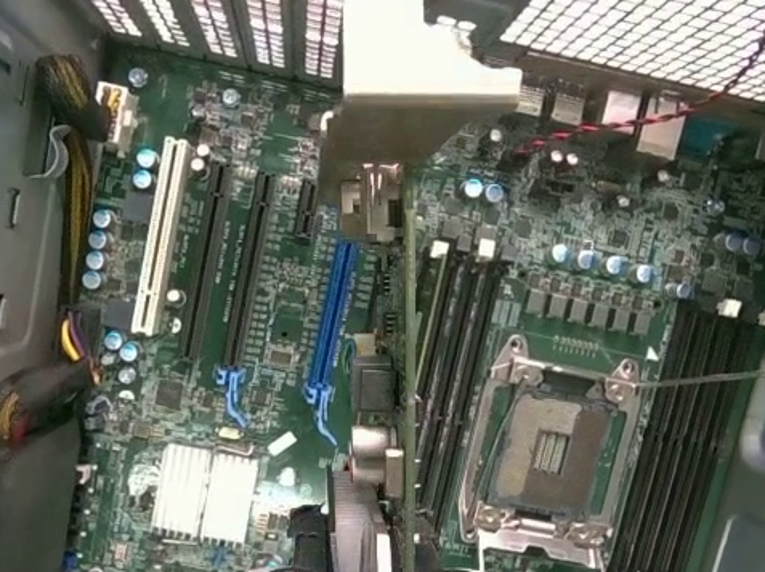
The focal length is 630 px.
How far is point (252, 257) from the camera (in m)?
0.283
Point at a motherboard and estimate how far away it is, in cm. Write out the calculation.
Location: (590, 271)
Edges: (103, 335), (748, 384)
Span in pixels = √((748 − 103)² + (384 − 335)²) = 647 px
True span ≈ 30.5 cm
Depth = focal length × true span ÷ span in pixels = 630 × 30.5 ÷ 647 = 29.7 cm
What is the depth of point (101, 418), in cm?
29.3
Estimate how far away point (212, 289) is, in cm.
28.8
